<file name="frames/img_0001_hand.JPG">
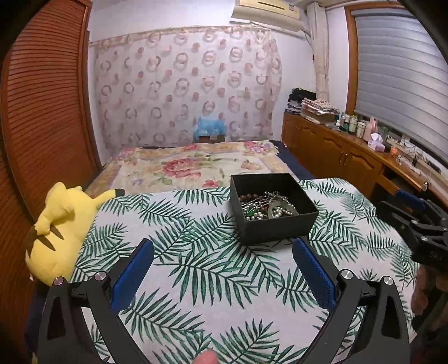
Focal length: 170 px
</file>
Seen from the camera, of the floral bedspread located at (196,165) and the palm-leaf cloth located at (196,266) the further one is the floral bedspread.
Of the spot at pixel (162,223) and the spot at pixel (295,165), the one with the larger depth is the spot at pixel (295,165).
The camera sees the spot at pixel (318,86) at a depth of 1.599 m.
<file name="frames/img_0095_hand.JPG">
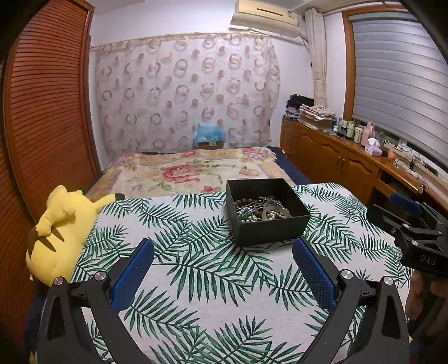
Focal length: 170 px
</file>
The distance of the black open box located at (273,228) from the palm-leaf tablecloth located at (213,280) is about 0.123 m.
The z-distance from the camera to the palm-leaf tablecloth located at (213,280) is 0.225 m.
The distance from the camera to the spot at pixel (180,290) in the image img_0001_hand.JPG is 0.199 m.
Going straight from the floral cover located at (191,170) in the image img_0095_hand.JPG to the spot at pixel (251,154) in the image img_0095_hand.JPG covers 0.566 m.
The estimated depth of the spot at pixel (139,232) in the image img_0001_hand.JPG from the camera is 0.278 m.
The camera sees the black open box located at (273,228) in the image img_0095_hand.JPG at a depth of 0.264 m.
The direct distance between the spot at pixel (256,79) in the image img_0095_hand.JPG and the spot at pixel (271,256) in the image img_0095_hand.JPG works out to 2.139 m.
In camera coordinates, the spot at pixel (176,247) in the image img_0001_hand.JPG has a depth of 0.260 m.
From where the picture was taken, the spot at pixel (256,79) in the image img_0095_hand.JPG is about 1.779 m away.
